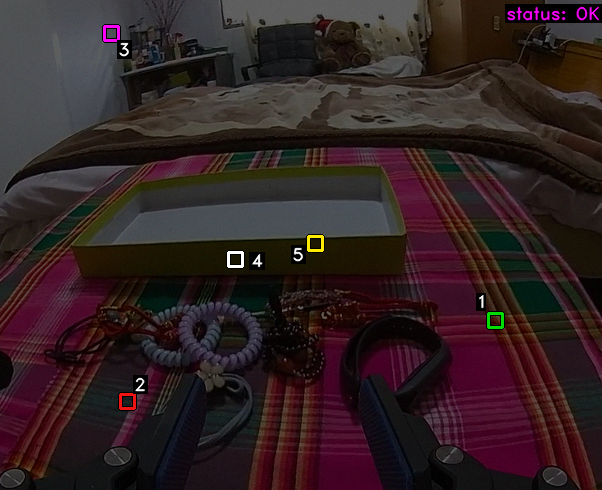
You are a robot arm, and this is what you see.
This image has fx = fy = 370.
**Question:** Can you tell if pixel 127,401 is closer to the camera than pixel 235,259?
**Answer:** yes

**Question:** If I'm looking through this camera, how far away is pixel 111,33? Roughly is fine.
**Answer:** 81 in

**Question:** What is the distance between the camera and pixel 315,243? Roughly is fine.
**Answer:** 10 in

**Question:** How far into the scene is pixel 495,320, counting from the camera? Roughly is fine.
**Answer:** 9 in

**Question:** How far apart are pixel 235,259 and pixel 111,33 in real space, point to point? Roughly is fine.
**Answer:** 105 in

